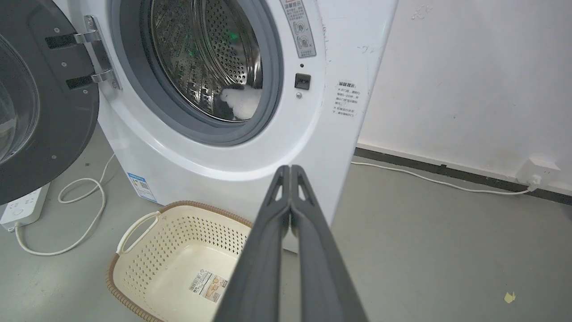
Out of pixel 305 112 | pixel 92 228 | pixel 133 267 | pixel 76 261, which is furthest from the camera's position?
pixel 92 228

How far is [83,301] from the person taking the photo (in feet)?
1.630

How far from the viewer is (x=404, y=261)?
1.984ft

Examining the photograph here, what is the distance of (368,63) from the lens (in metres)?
0.263

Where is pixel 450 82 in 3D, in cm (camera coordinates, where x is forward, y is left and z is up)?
(68.9, -53.3, 24.7)

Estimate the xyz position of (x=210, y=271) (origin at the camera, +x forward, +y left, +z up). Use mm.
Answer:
(561, 194, -292)

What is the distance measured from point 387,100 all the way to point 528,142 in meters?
0.493

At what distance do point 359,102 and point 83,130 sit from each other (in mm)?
541

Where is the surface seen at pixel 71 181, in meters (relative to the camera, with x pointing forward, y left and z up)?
(0.787, 0.797, -0.084)

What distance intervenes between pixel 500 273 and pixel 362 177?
0.478 m

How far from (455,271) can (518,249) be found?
255 millimetres

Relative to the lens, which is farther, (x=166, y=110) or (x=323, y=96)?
(x=166, y=110)

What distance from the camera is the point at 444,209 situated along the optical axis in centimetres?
74.7

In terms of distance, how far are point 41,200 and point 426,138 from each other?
1.380m

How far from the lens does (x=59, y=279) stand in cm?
52.9

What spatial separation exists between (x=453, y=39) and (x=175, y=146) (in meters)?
0.829

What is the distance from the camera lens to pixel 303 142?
36.6 centimetres

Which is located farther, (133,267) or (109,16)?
(133,267)

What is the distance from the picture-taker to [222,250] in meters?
0.597

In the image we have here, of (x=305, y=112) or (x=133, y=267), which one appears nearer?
(x=305, y=112)

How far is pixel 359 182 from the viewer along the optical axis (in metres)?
0.839

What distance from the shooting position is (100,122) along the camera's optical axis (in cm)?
53.3

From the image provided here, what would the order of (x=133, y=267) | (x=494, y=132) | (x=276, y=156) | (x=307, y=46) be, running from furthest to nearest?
(x=494, y=132) > (x=133, y=267) > (x=276, y=156) > (x=307, y=46)
